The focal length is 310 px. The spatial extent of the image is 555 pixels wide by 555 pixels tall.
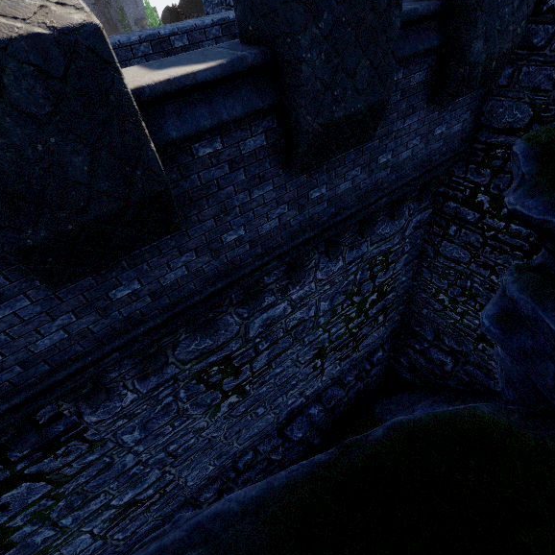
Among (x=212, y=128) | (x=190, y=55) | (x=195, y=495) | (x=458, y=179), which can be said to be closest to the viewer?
(x=212, y=128)

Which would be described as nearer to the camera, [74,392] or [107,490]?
[74,392]

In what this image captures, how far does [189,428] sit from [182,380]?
1845 millimetres

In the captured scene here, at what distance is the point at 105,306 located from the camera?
3.70m

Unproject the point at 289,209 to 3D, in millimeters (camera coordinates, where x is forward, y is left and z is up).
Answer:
(4589, -185, 1004)

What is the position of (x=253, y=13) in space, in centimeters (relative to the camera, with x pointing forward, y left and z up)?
(323, 25, 273)

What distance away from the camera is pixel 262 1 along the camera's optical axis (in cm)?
303

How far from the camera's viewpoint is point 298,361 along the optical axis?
8.57 m

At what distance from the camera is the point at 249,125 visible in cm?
353

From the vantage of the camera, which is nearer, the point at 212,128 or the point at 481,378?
the point at 212,128

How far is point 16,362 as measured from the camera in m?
3.45

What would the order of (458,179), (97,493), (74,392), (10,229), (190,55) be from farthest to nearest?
(458,179) > (97,493) > (74,392) > (190,55) > (10,229)

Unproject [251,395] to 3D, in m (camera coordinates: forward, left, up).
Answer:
(8.02, 0.68, -3.09)

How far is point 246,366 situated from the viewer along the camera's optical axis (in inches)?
281

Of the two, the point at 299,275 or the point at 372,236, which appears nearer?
the point at 299,275

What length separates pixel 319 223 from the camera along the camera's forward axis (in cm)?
514

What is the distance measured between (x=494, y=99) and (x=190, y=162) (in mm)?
6237

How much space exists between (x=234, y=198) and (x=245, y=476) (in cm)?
966

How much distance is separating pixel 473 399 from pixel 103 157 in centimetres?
1184

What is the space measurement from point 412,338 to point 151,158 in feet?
37.2

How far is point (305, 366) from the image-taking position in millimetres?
9024

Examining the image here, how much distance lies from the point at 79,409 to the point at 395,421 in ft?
15.7

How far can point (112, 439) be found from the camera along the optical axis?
5804 millimetres
